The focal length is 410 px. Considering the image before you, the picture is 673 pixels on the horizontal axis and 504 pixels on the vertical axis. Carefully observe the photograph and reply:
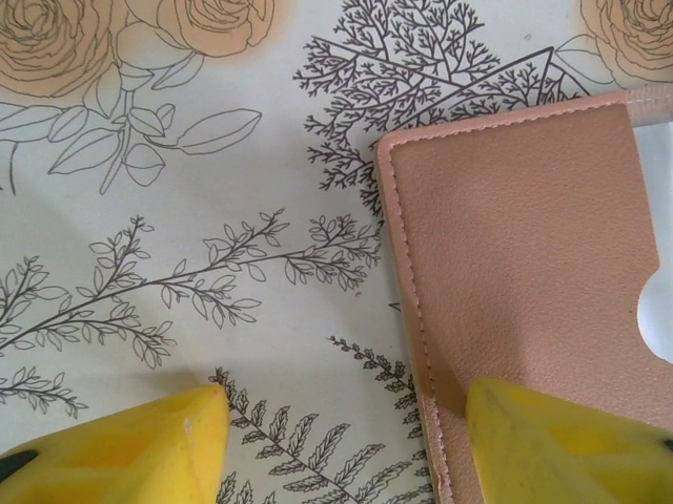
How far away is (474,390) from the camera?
87mm

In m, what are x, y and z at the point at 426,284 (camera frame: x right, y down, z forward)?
(0.019, 0.007, 0.092)

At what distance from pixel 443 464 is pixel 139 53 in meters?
0.119

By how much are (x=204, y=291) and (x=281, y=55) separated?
0.191ft

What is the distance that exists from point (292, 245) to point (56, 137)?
0.060 m

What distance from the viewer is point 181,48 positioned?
0.310ft

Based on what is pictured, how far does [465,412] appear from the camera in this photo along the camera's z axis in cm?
9.4

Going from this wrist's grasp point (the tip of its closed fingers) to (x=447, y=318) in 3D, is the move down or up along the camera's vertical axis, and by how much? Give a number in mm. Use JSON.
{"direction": "up", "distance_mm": 19}

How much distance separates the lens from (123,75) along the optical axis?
0.094 meters

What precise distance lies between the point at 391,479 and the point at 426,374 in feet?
0.094

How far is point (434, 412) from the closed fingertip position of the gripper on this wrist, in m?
0.020

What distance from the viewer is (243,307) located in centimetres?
9.7

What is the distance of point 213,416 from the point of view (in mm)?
86

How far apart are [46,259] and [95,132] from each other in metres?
0.032

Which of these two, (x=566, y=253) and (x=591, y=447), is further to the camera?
(x=566, y=253)

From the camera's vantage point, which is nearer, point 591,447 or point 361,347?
point 591,447

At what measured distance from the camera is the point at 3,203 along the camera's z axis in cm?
9.4

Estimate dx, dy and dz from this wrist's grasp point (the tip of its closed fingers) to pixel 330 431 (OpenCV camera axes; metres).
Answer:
(-0.004, 0.009, 0.005)

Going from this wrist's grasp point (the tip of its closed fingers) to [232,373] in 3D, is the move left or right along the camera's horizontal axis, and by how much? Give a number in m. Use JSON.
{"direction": "left", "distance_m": 0.027}

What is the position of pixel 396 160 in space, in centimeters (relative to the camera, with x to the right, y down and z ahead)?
(1.3, -2.1, 9.2)

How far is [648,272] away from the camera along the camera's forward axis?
0.093 metres

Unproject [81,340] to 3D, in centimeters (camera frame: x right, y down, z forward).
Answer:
(-6.1, 2.1, 9.5)

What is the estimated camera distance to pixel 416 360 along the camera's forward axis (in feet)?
0.309

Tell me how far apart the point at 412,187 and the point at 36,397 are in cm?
10.0

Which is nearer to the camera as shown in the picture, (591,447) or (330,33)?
(591,447)
